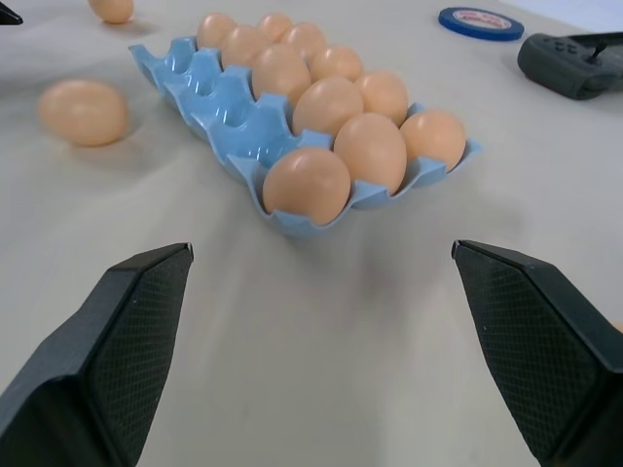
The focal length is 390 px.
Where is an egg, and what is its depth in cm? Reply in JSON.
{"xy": [308, 182], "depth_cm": 16.9}
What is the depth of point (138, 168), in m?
0.229
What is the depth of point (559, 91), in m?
0.356
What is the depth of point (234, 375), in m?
0.142
